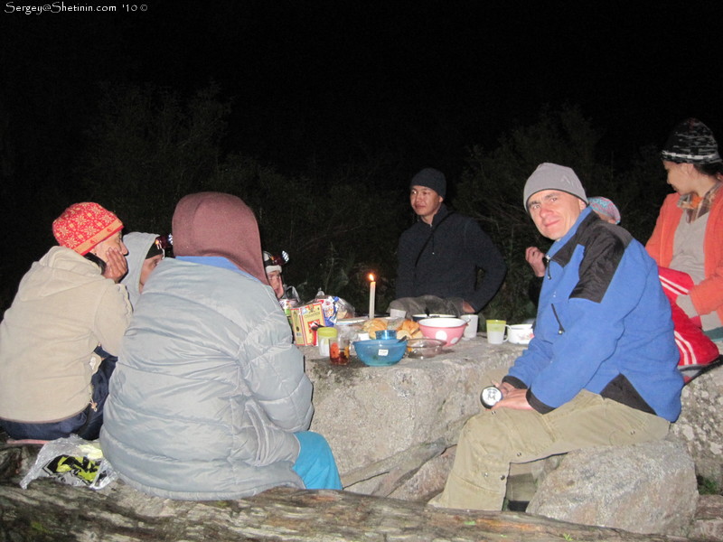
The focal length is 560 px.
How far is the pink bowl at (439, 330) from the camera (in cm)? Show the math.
Edges: (418, 324), (466, 324)
Real span ≈ 27.0 cm
Span in the image = 466 − 418 = 48 px
Depth = focal length × real span / span in the image = 560 × 27.0 / 48 = 315.0 cm
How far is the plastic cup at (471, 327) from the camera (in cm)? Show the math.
Edges: (469, 314), (469, 339)
Real span ≈ 15.6 cm
Span in the image = 339 − 314 = 25 px
Depth = focal length × real span / span in the image = 560 × 15.6 / 25 = 349.4 cm
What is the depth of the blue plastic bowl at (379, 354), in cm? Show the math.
Edges: (354, 350), (406, 350)
Real span ≈ 26.2 cm
Span in the image = 406 − 354 = 52 px
Depth = focal length × real span / span in the image = 560 × 26.2 / 52 = 282.2 cm
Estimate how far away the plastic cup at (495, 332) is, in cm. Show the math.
Edges: (496, 319), (496, 344)
Real span ≈ 15.0 cm
Span in the image = 344 − 319 = 25 px
Depth = focal length × real span / span in the image = 560 × 15.0 / 25 = 336.0 cm
